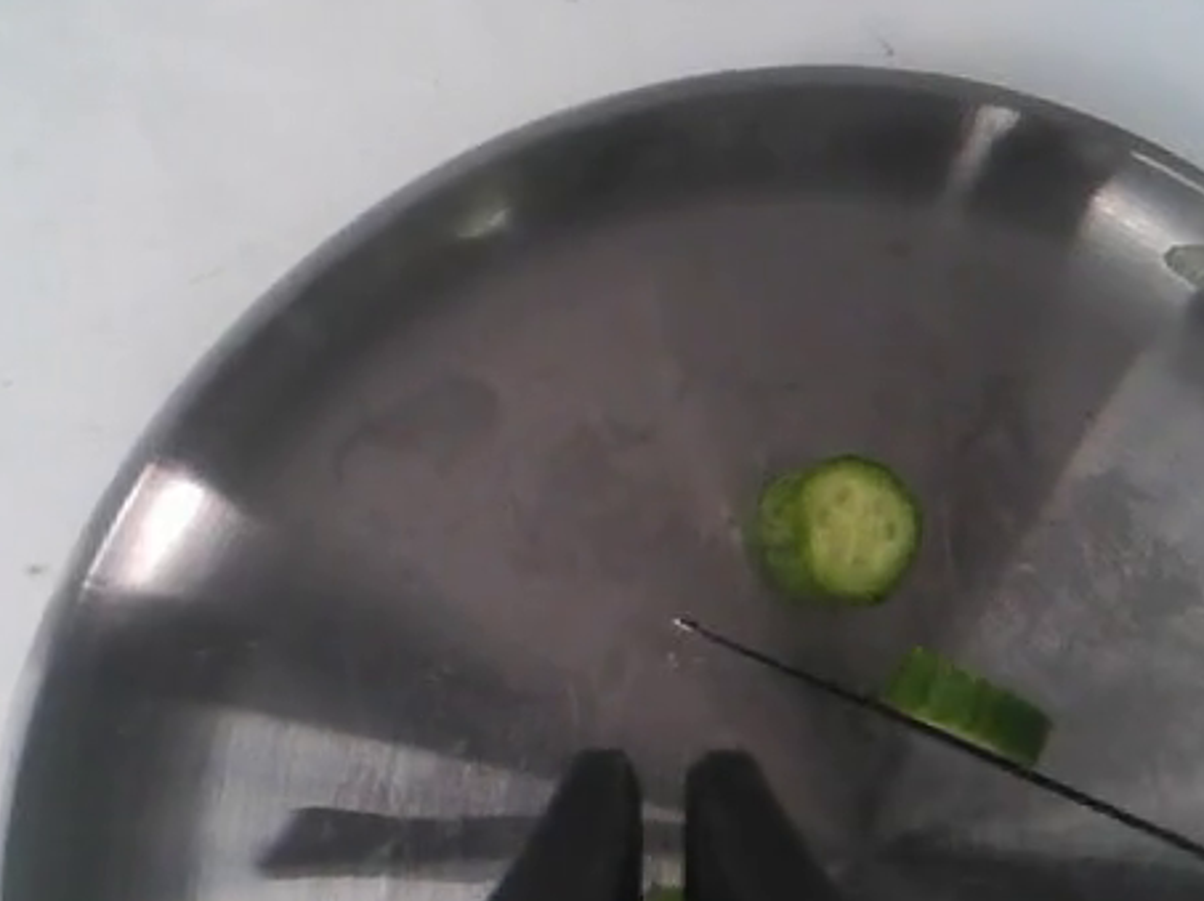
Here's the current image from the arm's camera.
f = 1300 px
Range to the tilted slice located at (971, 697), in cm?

Close to 22.6 cm.

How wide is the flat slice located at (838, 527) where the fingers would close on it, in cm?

Something like 2.9 cm.

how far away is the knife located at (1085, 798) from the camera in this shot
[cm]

23.0 cm or so.

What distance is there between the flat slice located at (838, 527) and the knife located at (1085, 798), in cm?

approx 6.8 cm

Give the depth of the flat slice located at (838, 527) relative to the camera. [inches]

Approximately 8.4 in.

